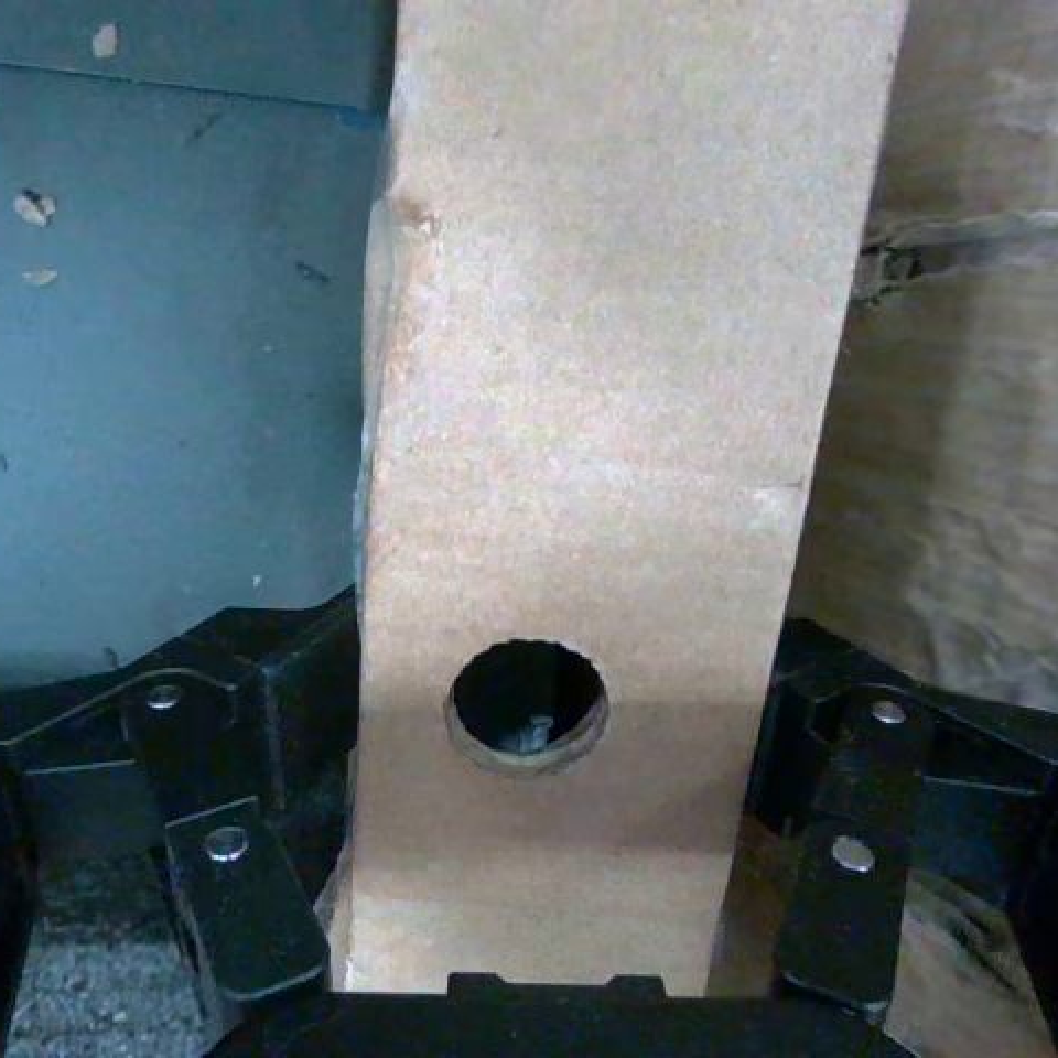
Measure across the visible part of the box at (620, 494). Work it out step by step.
Actual span ≈ 5.1 cm
Edge pixels: (369, 464), (803, 517)
Span in pixels = √((803 − 369)² + (517 − 464)²) = 437 px
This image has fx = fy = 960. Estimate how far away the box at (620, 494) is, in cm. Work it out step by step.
Depth = focal length × actual span ÷ span in pixels = 960 × 5.1 ÷ 437 = 11.2 cm
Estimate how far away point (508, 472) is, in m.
0.112
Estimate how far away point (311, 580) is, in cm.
28.0
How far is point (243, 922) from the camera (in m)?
0.079
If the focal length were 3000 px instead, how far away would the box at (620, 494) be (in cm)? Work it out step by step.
Depth = focal length × actual span ÷ span in pixels = 3000 × 5.1 ÷ 437 = 35.0 cm
